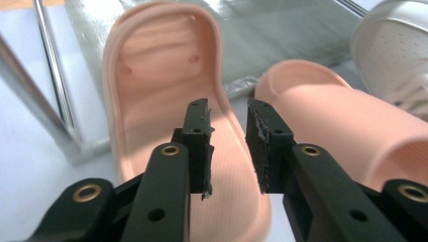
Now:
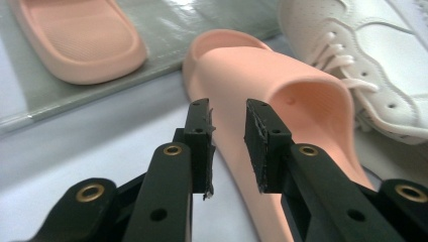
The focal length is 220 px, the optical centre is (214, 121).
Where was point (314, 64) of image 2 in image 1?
[397, 103]
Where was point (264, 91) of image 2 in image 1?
[375, 147]
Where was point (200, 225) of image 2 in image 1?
out of view
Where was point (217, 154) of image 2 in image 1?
hidden
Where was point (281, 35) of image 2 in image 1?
[346, 61]
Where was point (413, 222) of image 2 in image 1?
on the gripper
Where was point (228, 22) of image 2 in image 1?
[291, 46]
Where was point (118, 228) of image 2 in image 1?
on the gripper
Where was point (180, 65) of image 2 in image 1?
[252, 90]
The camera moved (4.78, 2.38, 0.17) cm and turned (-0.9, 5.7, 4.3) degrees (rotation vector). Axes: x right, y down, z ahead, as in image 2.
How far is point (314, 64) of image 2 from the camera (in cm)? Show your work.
Match in image 1: (397, 103)
Lens distortion: small
With the camera's turn undone = (397, 103) rotated by (0.9, -5.7, -4.3) degrees = (361, 89)
Parallax in x = 361 − 314 = 47 px
Pixels from centre = 361 − 214 = 147 px
Depth = (focal length × move right − pixels from centre × move ahead) ÷ parallax = (220 × 4.78 − 147 × 0.17) ÷ 47 = (1051.6 − 24.99) ÷ 47 = 1026.61 ÷ 47 = 21.8 cm
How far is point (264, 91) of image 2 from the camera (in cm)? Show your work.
Match in image 1: (375, 147)
Lens distortion: small
With the camera's turn undone = (375, 147) rotated by (0.9, -5.7, -4.3) degrees = (345, 131)
Parallax in x = 345 − 264 = 81 px
Pixels from centre = 345 − 214 = 131 px
Depth = (focal length × move right − pixels from centre × move ahead) ÷ parallax = (220 × 4.78 − 131 × 0.17) ÷ 81 = (1051.6 − 22.27) ÷ 81 = 1029.33 ÷ 81 = 12.7 cm
